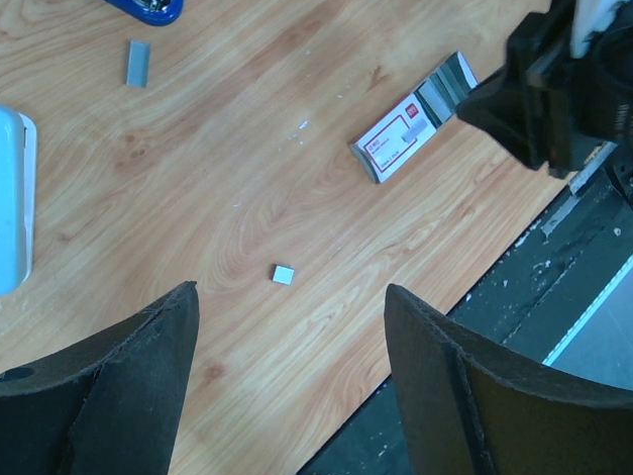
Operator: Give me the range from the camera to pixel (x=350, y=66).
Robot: 13.5 inches
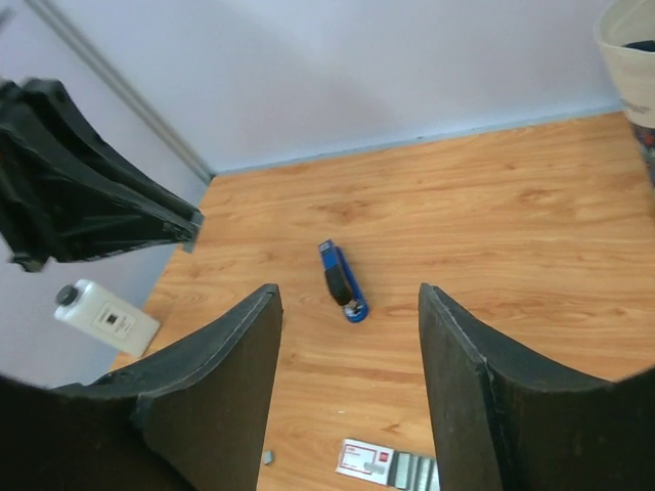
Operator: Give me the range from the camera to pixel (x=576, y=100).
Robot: 26.1 inches
